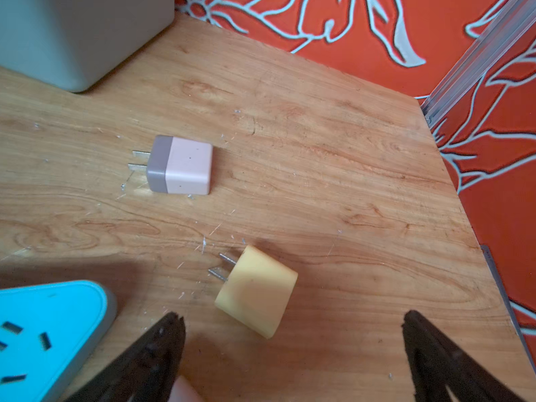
Need the left-right offset of the yellow plug at pixel (255,291) wrt the fingertips. Use a full sentence. -> For the fingers to line up with the yellow plug at pixel (255,291), the hand should shift 0.025 metres to the left.
how far ahead along the gripper direction is the yellow plug at pixel (255,291)
Use a full sentence. -> Along the tool axis, the yellow plug at pixel (255,291) sits beyond the tool tip by 0.044 metres.
